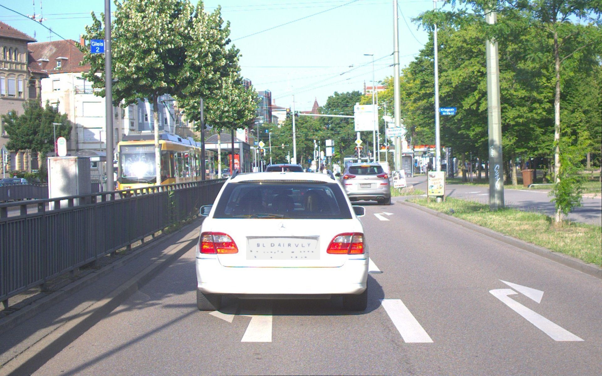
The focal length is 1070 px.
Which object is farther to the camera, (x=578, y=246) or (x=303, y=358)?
(x=578, y=246)

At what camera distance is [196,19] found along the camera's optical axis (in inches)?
970

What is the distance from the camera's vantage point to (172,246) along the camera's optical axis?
18618mm

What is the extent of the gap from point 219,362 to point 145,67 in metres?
16.4

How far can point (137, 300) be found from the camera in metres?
12.3

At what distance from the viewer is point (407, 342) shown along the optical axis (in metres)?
9.67

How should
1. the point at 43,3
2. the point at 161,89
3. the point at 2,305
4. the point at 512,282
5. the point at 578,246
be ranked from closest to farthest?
the point at 2,305, the point at 512,282, the point at 578,246, the point at 161,89, the point at 43,3

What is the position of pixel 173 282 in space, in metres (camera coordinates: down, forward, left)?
(1.29, 14.27, 1.66)

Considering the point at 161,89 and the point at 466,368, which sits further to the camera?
the point at 161,89

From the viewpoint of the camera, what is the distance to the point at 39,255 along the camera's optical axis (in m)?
10.7

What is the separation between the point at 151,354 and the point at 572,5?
15.2m

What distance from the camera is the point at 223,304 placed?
422 inches

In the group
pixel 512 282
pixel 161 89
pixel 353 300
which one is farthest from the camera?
pixel 161 89

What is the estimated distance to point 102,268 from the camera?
45.7 ft

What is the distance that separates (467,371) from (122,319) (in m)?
4.03

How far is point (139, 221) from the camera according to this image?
55.3 feet

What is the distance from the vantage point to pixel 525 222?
80.5ft

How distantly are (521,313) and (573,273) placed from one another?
4301mm

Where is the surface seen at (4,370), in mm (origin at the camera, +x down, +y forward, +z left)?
(1313, 7629, 2088)

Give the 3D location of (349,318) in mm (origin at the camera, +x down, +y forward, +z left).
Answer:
(1379, 11103, -524)

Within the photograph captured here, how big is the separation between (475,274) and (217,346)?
657 centimetres

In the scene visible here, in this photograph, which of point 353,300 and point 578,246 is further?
point 578,246

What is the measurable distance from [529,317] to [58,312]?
4.76 meters
